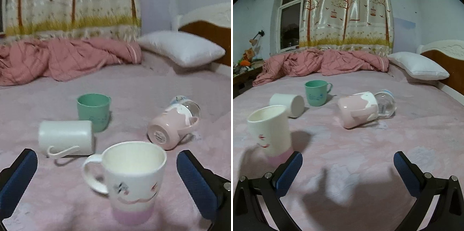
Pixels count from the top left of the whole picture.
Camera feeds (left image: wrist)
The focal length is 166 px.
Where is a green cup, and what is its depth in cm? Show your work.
Position in the image: (94, 111)
Edges: (77, 112), (111, 112)
Size in the image = 111 - 77 = 34 px
Real size ≈ 9.1 cm
Distance from the camera = focal length · real size / size in the image = 166 · 9.1 / 34 = 44.4 cm
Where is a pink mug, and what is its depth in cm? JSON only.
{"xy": [168, 130], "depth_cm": 32.6}
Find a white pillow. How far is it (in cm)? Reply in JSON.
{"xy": [182, 49], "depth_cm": 87.5}
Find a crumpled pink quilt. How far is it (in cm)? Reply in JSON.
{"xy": [42, 65], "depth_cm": 103.8}
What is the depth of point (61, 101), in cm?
67.1
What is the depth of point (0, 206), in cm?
5.4
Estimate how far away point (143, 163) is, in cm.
20.7
